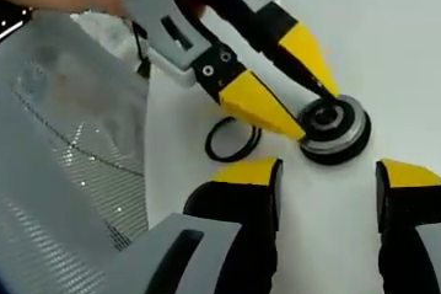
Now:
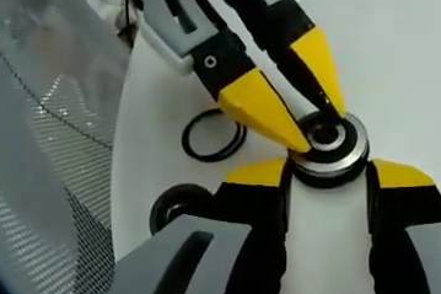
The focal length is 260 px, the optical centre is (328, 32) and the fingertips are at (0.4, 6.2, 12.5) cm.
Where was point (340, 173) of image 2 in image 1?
[343, 148]
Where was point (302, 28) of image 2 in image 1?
[287, 26]
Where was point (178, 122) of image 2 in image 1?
[200, 133]
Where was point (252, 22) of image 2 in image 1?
[244, 30]
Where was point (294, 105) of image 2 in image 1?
[293, 96]
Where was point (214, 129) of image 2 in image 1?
[232, 133]
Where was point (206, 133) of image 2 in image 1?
[226, 137]
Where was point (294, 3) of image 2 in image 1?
[276, 6]
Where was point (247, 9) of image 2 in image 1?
[238, 20]
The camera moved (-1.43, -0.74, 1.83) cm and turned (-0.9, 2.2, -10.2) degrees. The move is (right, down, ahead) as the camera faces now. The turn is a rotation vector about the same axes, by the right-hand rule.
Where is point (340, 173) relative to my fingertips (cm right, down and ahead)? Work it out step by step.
In image 1: (343, 148)
Lens distortion: too large to triangulate
Depth ≈ 11.1 cm
Right of the camera ≈ 0.6 cm
Down from the camera ≈ 6.7 cm
From the fingertips = (right, down, depth) − fingertips = (0.6, 6.7, 11.1) − (0.4, 6.2, 12.5) = (0.2, 0.5, -1.4) cm
Would the fingertips close on that exact spot? yes
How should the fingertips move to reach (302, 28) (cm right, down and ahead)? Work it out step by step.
In image 1: (287, 26)
Lens distortion: small
Corrected for the turn = (287, 26) rotated by (0.9, -2.2, 10.2) degrees = (279, 14)
Disparity in x = 279 − 302 = -23 px
Pixels from centre = 279 − 328 = -49 px
Depth = (focal length × move right − pixels from centre × move ahead) / disparity = (260 × (-1.43) − (-49) × 1.83) / (-23) = (-371.8 − (-89.67)) / (-23) = -282.13 / (-23) = 12.3 cm
Right of the camera = (x − centre x) × depth / focal length = (302 − 328) × 12.3 / 260 = -1.2 cm
Down from the camera = (y − centre y) × depth / focal length = (28 − 32) × 12.3 / 260 = -0.2 cm
From the fingertips = (right, down, depth) − fingertips = (-1.2, -0.2, 12.3) − (0.4, 6.2, 12.5) = (-1.6, -6.4, -0.2) cm
Would the fingertips close on that exact spot? no
